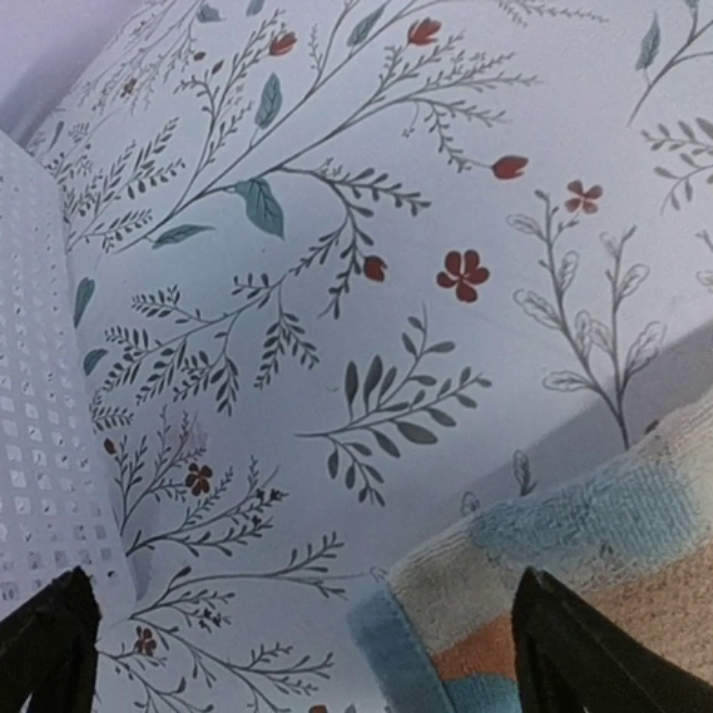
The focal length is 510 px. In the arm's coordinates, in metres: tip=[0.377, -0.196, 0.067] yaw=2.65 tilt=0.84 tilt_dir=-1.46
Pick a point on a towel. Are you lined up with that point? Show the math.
Towel: at (666, 535)
Spot straight below the gripper: (414, 553)
Error right in the picture ≈ 0.073 m
Error up in the picture ≈ 0.008 m
Picture right, in the arm's axes = (cos(yaw), sin(yaw)) = (cos(2.65), sin(2.65)) = (-0.882, 0.472)
Picture up, in the arm's axes = (-sin(yaw), cos(yaw)) = (-0.472, -0.882)
Move = error right · picture right + error up · picture up = 0.073 · (-0.882, 0.472) + 0.008 · (-0.472, -0.882) = (-0.068, 0.027) m
Target = tip + move = (0.377, -0.196) + (-0.068, 0.027) = (0.309, -0.169) m
Distance to move = √((-0.068)² + 0.027²) = 0.073 m
Lined up (within 0.02 m)? 0.073 ≥ 0.02, so no
